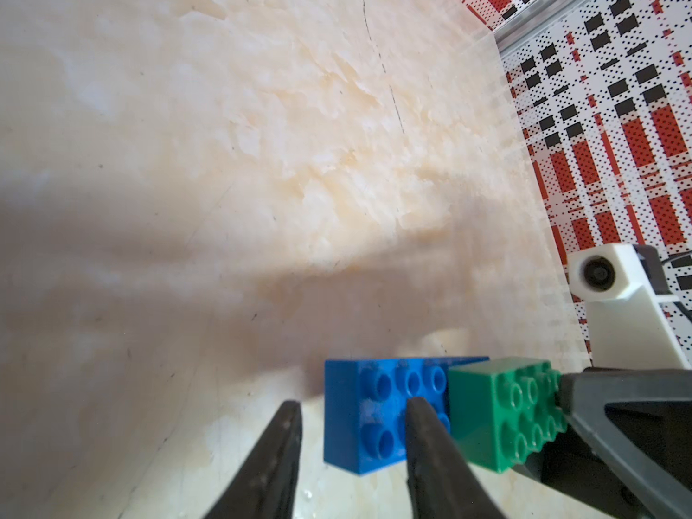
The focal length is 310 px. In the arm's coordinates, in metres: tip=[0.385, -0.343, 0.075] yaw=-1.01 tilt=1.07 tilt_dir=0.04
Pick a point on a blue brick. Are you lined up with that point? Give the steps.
Blue brick: at (365, 412)
Spot straight below the gripper: (323, 410)
Gap right in the picture ≈ 0.007 m
Gap up in the picture ≈ 0.000 m
Picture right, in the arm's axes = (cos(yaw), sin(yaw)) = (cos(-1.01), sin(-1.01)) = (0.532, -0.847)
Picture up, in the arm's axes = (-sin(yaw), cos(yaw)) = (0.847, 0.532)
Move = gap right × picture right + gap up × picture up = 0.007 × (0.532, -0.847) + 0.000 × (0.847, 0.532) = (0.004, -0.006) m
Goal = tip + move = (0.385, -0.343) + (0.004, -0.006) = (0.389, -0.349) m
Length of the move = √(0.004² + (-0.006)²) = 0.007 m
Lined up (within 0.02 m)? 0.007 < 0.02, so yes
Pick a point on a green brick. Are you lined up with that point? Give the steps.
Green brick: at (495, 412)
Spot straight below the gripper: (323, 410)
Gap right in the picture ≈ 0.052 m
Gap up in the picture ≈ -0.001 m
Picture right, in the arm's axes = (cos(yaw), sin(yaw)) = (cos(-1.01), sin(-1.01)) = (0.532, -0.847)
Picture up, in the arm's axes = (-sin(yaw), cos(yaw)) = (0.847, 0.532)
Move = gap right × picture right + gap up × picture up = 0.052 × (0.532, -0.847) + (-0.001) × (0.847, 0.532) = (0.027, -0.045) m
Goal = tip + move = (0.385, -0.343) + (0.027, -0.045) = (0.412, -0.388) m
Length of the move = √(0.027² + (-0.045)²) = 0.052 m
Lined up (within 0.02 m)? 0.052 ≥ 0.02, so no
